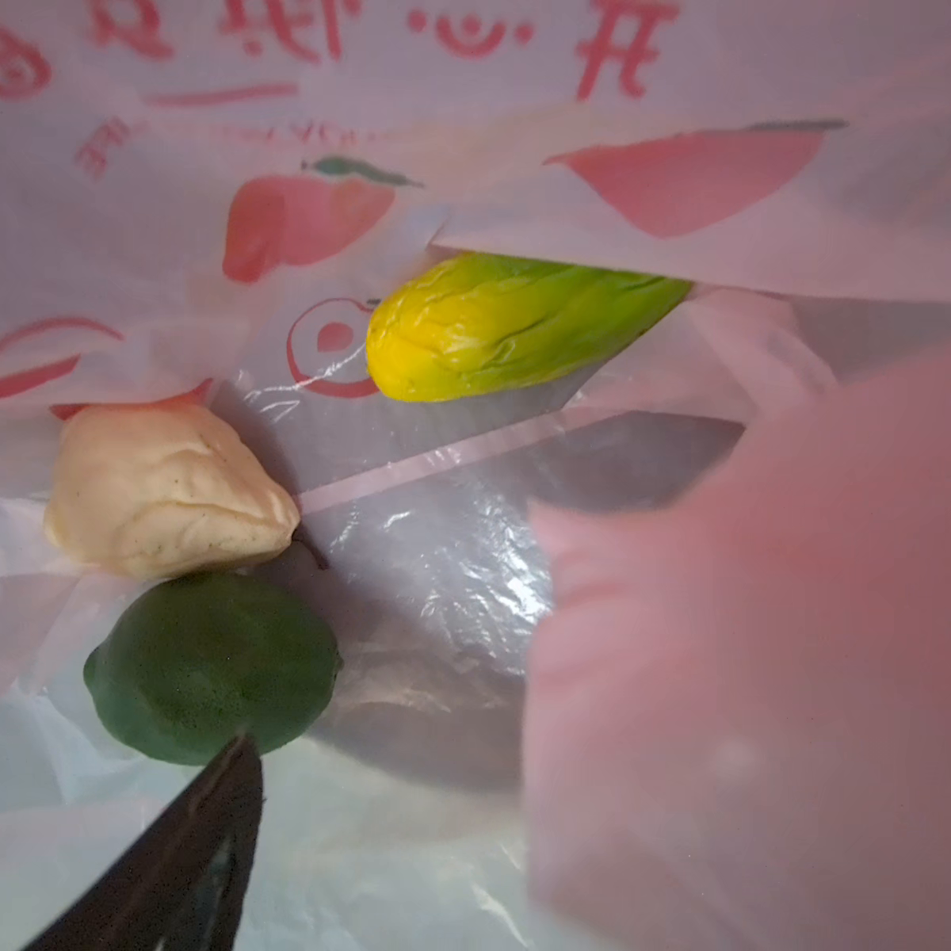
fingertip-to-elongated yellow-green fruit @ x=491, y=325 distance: 13.1cm.
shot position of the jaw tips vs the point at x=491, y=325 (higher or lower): Lower.
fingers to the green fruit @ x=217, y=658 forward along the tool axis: 7.3cm.
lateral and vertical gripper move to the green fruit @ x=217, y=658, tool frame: Left: 7.9cm, then down: 5.0cm.
